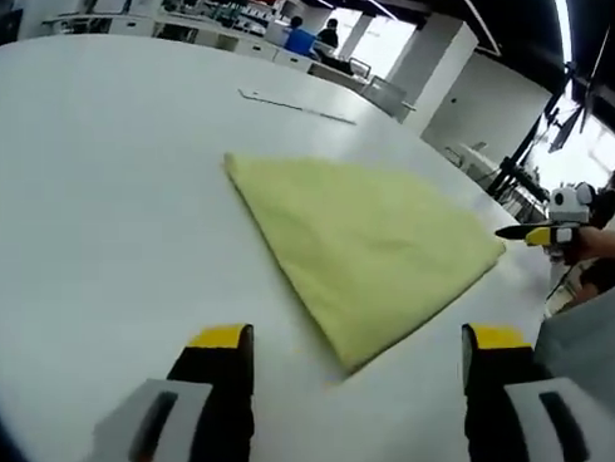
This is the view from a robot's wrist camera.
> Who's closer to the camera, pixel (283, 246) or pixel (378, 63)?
pixel (283, 246)
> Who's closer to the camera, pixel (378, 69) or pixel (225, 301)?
pixel (225, 301)
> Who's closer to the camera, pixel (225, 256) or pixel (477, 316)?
pixel (225, 256)
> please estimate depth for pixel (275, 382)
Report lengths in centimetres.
11.6cm
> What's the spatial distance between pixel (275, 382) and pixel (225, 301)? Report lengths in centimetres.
5.2cm
